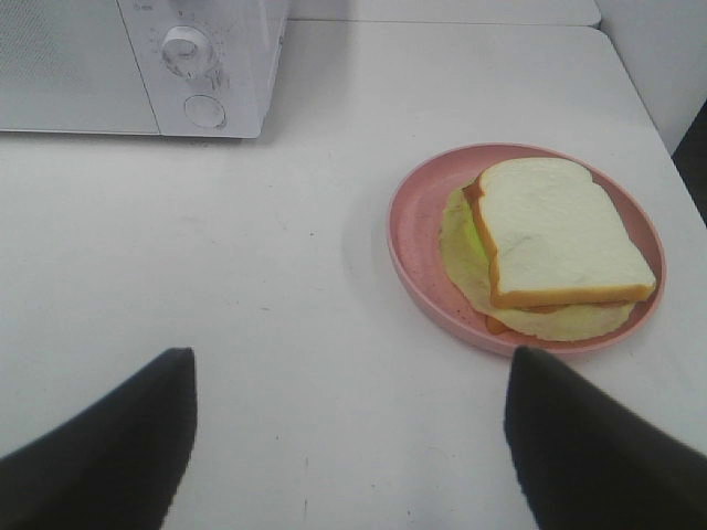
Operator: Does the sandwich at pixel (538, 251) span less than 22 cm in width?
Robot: Yes
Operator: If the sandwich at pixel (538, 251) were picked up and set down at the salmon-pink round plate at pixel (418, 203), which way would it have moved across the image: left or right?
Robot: Left
